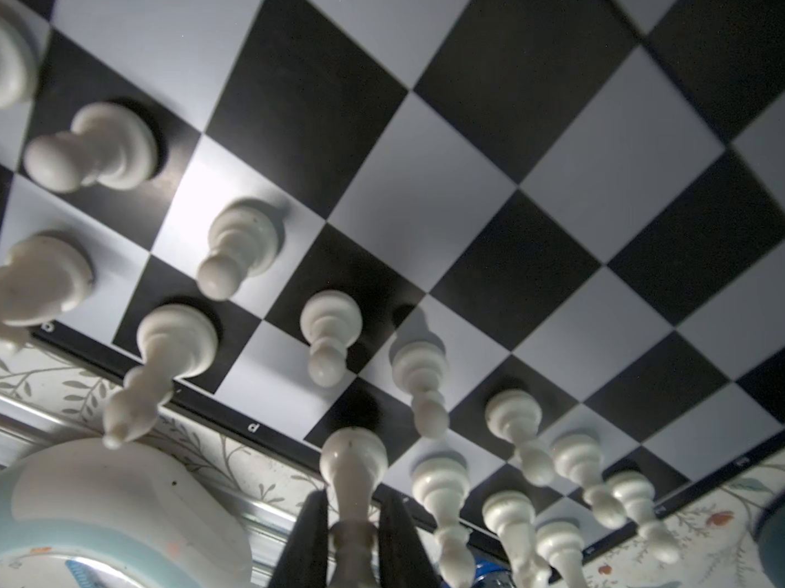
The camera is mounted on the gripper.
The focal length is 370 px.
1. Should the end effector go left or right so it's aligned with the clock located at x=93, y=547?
left
